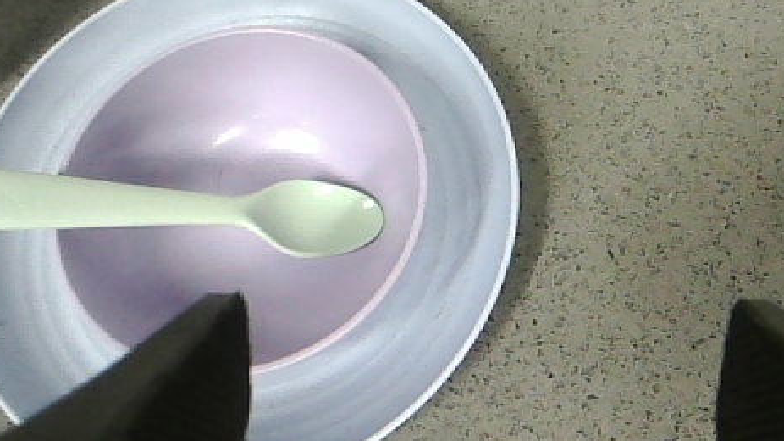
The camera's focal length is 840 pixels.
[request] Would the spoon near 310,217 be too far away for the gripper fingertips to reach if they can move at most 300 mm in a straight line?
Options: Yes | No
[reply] No
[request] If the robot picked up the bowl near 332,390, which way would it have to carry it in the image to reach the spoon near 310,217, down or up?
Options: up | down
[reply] up
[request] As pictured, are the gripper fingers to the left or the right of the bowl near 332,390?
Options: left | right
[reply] right
